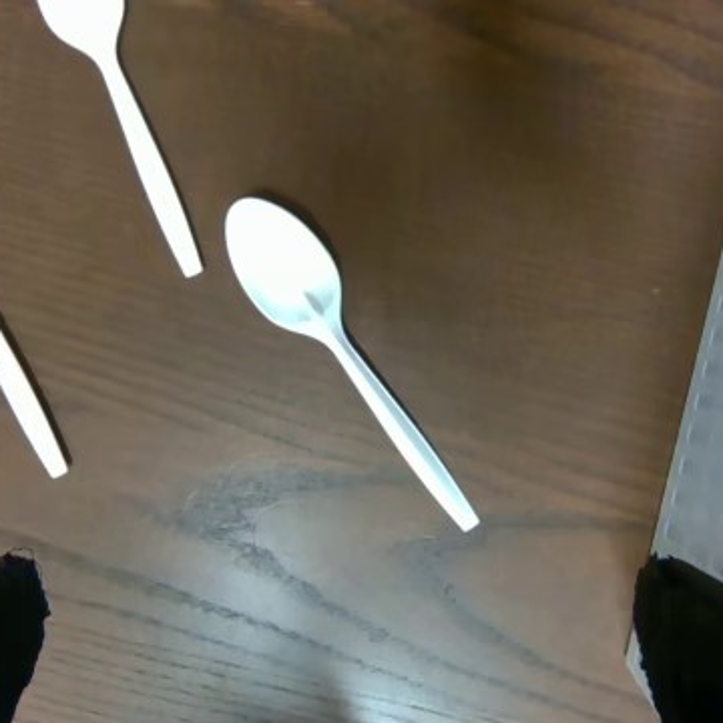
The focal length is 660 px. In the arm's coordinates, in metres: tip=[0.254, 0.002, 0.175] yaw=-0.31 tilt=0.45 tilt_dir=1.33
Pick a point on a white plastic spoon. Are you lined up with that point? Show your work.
White plastic spoon: pixel (93, 33)
Going straight down, the gripper lands at: (343, 438)
Error right in the image ≈ -0.110 m
Error up in the image ≈ 0.174 m
Image right, in the arm's axes = (cos(yaw), sin(yaw)) = (cos(-0.31), sin(-0.31)) = (0.952, -0.305)
Image up, in the arm's axes = (-sin(yaw), cos(yaw)) = (0.305, 0.952)
Move = error right × image right + error up × image up = -0.110 × (0.952, -0.305) + 0.174 × (0.305, 0.952) = (-0.052, 0.199) m
Target = tip + move = (0.254, 0.002) + (-0.052, 0.199) = (0.202, 0.201) m
Length of the move = √((-0.052)² + 0.199²) = 0.206 m
Lined up (within 0.02 m)? 0.206 ≥ 0.02, so no
